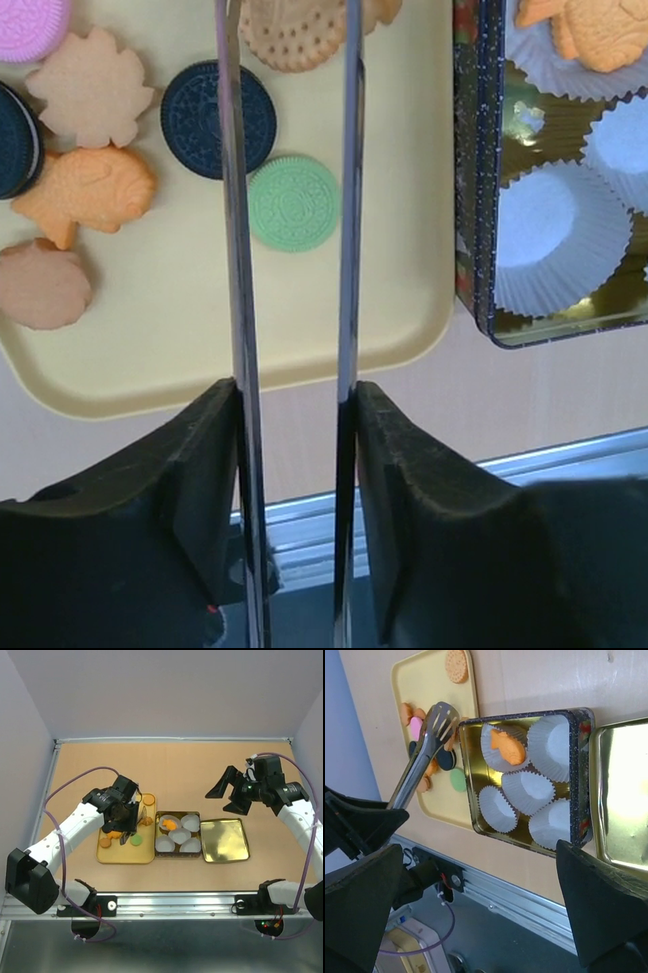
If you stretched a string from the dark square metal tin located at (476, 176) straight to the pale yellow rectangular tray located at (152, 351), how long would it be?
About 7.0in.
Compute the depth of the cookies located at (85, 189) in camera coordinates.
Maybe 8.4in.
the depth at the point at (54, 466)?
The point at (54, 466) sits about 11.9in away.
From the camera's point of view, is the dark square metal tin located at (476, 176) or the pale yellow rectangular tray located at (152, 351) farther away?
the pale yellow rectangular tray
